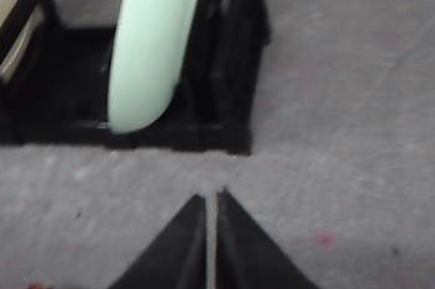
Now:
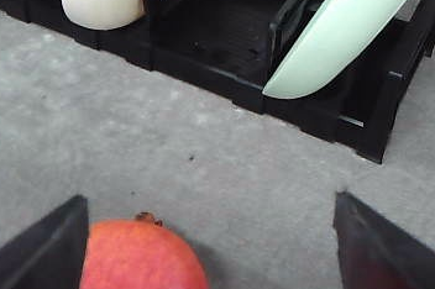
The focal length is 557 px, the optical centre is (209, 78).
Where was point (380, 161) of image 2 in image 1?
[249, 152]
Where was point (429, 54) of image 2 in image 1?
[268, 42]
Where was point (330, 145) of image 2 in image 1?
[203, 154]
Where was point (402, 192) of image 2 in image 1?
[273, 173]
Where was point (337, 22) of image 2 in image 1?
[136, 49]
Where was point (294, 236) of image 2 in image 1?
hidden
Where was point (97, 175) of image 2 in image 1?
out of view
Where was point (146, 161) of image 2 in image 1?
[36, 234]
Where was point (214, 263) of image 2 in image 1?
out of view
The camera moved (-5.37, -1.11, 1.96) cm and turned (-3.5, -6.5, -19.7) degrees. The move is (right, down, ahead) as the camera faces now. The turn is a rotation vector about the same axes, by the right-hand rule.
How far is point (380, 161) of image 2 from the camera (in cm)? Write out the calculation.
Same point in image 1: (249, 152)
Lens distortion: small
Without the rotation = (249, 152) rotated by (3.5, 6.5, 19.7) degrees = (290, 139)
Parallax in x = 290 - 380 = -90 px
Pixels from centre = 290 - 209 = 81 px
Depth = (focal length · move right - pixels from centre · move ahead) / parallax = (557 · (-5.37) - 81 · 1.96) / (-90) = (-2991.09 - 158.76) / (-90) = -3149.85 / (-90) = 35.0 cm
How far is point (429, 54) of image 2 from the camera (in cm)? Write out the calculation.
Same point in image 1: (268, 42)
Lens distortion: small
Without the rotation = (268, 42) rotated by (3.5, 6.5, 19.7) degrees = (347, 41)
Parallax in x = 347 - 429 = -82 px
Pixels from centre = 347 - 209 = 138 px
Depth = (focal length · move right - pixels from centre · move ahead) / parallax = (557 · (-5.37) - 138 · 1.96) / (-82) = (-2991.09 - 270.48) / (-82) = -3261.57 / (-82) = 39.8 cm
